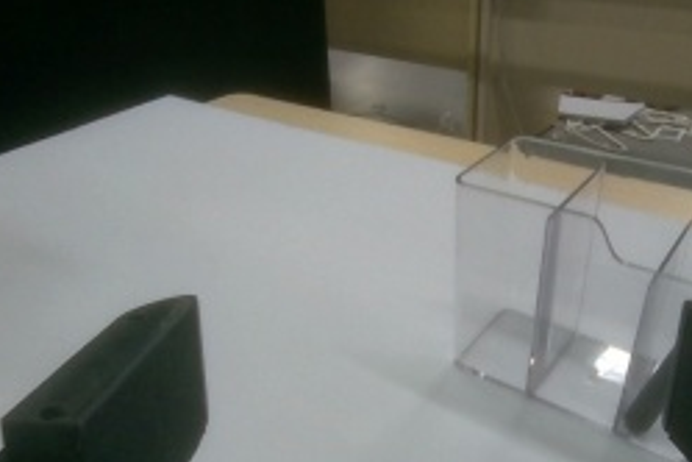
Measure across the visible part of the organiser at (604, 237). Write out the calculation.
Real span: about 11.4 cm
Edges: (535, 396), (632, 159)
Span in the image = sqrt((632 - 535)^2 + (396 - 159)^2) = 256 px
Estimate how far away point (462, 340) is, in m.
0.298
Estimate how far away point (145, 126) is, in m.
0.614
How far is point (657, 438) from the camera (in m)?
0.250
